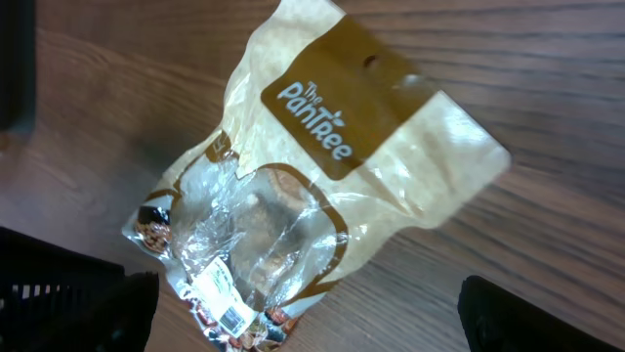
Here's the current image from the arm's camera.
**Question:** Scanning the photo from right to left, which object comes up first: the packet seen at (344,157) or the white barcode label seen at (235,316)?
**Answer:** the packet

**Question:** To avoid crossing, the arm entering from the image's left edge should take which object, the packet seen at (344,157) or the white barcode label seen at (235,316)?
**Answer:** the white barcode label

